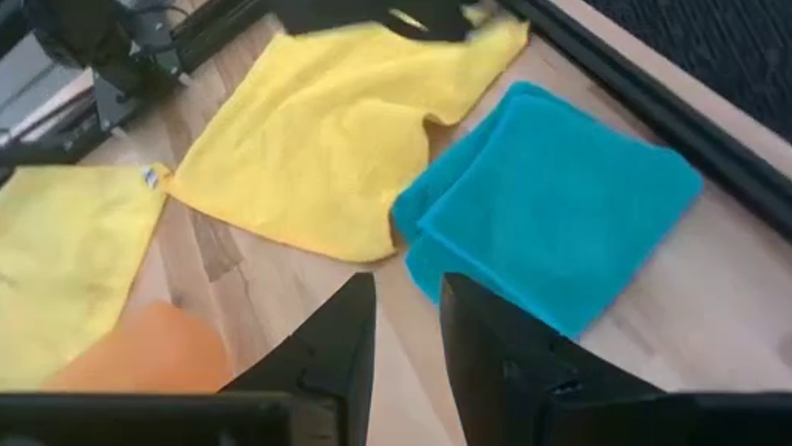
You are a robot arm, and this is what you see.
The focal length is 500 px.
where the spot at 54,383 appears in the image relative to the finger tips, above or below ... below
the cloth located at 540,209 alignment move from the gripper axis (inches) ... 4.3 to the right, then 2.6 down
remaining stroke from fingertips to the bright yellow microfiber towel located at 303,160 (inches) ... 13.8
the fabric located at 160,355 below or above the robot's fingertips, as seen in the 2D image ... below
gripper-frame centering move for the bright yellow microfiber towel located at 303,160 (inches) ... 2.5 to the left, then 2.8 down
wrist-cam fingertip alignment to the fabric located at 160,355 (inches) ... 6.7 to the left, then 7.8 down
